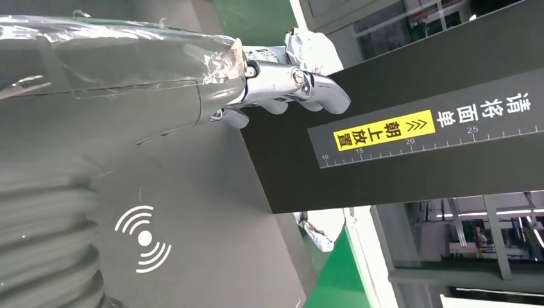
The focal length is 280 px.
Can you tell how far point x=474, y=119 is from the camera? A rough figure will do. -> 23 centimeters
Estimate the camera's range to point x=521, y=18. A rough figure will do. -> 19 centimeters
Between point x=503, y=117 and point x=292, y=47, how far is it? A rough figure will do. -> 30 centimeters
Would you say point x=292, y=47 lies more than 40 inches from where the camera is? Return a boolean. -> false
